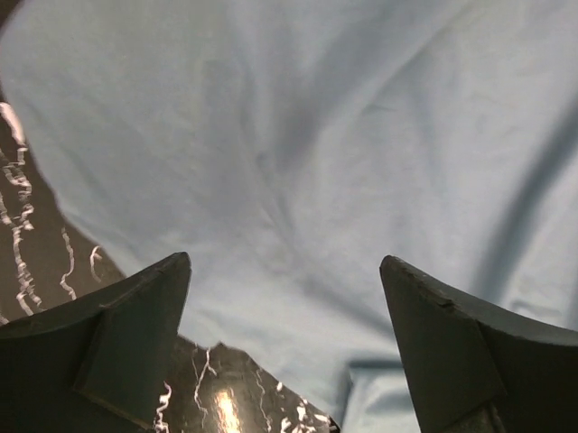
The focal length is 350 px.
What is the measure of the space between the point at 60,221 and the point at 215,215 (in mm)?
107

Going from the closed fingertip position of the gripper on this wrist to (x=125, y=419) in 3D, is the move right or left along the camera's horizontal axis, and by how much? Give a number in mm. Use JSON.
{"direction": "left", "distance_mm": 42}

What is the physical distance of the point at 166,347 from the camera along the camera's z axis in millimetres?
124

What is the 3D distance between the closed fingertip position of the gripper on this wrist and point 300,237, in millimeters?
115

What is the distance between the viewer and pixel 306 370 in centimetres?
29.7

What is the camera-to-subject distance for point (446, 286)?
0.107 metres

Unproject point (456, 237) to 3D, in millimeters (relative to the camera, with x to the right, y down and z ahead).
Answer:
(131, 14, 276)

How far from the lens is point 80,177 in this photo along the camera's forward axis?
9.33 inches

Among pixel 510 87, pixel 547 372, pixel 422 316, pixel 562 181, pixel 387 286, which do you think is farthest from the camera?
pixel 562 181

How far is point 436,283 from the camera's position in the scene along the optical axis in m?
0.110

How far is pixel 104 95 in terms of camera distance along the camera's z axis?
0.224 m

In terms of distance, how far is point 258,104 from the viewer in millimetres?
235

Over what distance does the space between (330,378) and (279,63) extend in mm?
254

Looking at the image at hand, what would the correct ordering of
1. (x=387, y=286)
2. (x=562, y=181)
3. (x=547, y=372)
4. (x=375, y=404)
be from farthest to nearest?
(x=375, y=404), (x=562, y=181), (x=387, y=286), (x=547, y=372)

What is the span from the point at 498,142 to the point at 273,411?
0.942ft

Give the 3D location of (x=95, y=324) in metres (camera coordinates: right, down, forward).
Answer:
(-0.044, 0.024, 0.078)

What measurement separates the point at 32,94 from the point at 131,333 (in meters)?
0.205

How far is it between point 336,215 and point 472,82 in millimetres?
133

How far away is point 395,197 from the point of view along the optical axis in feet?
0.860

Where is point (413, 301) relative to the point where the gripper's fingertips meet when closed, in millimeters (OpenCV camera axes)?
(42, 7, -35)

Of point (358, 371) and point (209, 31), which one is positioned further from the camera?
point (358, 371)

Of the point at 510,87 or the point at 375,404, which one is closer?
the point at 510,87

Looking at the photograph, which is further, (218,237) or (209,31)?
(218,237)

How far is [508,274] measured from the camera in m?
0.290

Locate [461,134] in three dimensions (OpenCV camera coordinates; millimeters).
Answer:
(124, -62, 254)

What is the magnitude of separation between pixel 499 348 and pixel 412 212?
20.9 cm

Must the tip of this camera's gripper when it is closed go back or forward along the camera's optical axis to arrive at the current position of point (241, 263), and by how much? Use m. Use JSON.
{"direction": "forward", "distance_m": 0.116}
